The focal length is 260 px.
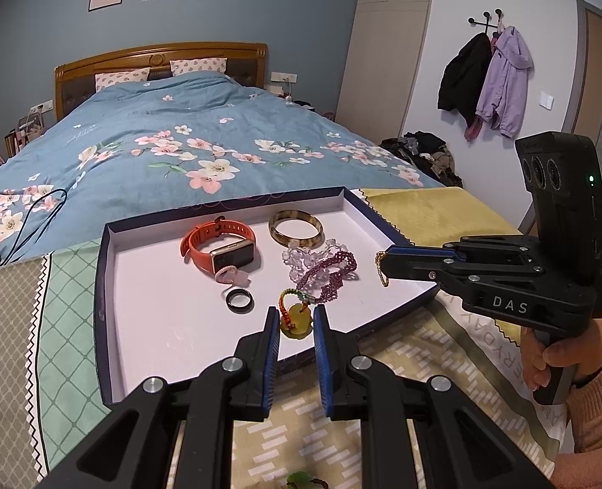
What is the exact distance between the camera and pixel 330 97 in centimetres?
239.8

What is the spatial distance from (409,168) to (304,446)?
90.9cm

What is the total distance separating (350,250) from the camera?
0.956ft

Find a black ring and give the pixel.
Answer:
(240, 301)

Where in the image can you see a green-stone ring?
[307,485]

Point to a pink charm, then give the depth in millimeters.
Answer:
[231, 276], 221 millimeters

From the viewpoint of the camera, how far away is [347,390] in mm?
71

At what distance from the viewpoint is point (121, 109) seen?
3.079 ft

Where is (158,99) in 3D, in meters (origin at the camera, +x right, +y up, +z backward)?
(-0.866, 0.893, -1.254)

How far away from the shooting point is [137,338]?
16.4cm

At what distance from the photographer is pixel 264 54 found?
1.785m

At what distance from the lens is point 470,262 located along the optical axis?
16.5cm

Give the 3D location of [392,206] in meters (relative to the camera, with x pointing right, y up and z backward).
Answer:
(0.144, 0.060, -0.391)

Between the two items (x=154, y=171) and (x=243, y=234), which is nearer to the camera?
(x=243, y=234)

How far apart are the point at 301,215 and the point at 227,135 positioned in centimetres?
66.6

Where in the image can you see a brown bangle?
(296, 228)

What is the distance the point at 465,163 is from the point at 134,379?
6.274ft

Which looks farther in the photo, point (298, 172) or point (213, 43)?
point (213, 43)

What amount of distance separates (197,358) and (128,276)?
0.362 ft

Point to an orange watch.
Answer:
(216,249)

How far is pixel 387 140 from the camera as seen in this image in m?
1.734

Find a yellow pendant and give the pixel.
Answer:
(297, 326)

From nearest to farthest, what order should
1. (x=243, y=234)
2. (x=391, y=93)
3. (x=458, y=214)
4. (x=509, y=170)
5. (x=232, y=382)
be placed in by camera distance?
(x=232, y=382) → (x=243, y=234) → (x=458, y=214) → (x=509, y=170) → (x=391, y=93)
